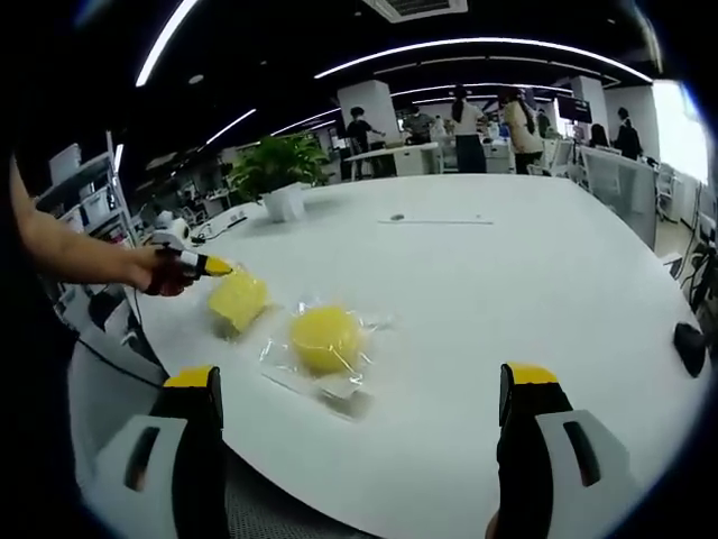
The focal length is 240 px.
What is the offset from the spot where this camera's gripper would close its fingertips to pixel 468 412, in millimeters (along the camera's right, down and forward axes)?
(86, 77, 39)

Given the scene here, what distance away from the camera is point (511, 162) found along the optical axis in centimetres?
241.9

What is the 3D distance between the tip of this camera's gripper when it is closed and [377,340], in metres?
0.155

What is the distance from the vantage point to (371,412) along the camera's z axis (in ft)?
0.631

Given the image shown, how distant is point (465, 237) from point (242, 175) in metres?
0.754

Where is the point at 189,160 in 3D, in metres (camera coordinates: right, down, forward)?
(-4.477, -2.765, 4.524)

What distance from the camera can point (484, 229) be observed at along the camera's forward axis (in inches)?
19.90

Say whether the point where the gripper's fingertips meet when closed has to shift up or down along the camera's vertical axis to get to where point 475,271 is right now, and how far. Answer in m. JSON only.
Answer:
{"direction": "up", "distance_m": 0.046}

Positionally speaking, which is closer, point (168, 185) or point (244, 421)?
point (244, 421)

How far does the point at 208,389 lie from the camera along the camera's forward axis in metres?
0.072

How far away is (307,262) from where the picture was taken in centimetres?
52.9

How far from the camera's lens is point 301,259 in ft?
1.796

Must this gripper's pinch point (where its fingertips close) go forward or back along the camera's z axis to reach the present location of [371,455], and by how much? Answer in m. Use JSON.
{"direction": "forward", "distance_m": 0.025}

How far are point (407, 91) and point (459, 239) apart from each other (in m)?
6.076

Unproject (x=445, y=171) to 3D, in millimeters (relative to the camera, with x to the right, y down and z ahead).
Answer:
(1171, -1295, 2914)

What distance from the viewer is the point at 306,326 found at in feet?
0.884

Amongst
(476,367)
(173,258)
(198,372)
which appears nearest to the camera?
(198,372)

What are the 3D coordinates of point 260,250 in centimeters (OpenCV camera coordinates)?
(-30.4, -4.5, 67.7)

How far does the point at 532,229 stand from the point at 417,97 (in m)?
6.424

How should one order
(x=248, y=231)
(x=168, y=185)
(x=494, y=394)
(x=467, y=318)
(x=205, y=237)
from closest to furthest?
(x=494, y=394) < (x=467, y=318) < (x=248, y=231) < (x=205, y=237) < (x=168, y=185)

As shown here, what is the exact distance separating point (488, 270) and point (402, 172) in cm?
308.0

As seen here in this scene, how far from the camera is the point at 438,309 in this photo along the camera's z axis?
12.01 inches

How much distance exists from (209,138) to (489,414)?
673.5 cm

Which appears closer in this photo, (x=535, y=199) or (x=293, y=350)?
(x=293, y=350)

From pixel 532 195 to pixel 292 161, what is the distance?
89.9cm

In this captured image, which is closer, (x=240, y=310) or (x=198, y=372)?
(x=198, y=372)

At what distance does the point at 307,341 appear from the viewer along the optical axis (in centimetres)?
24.7
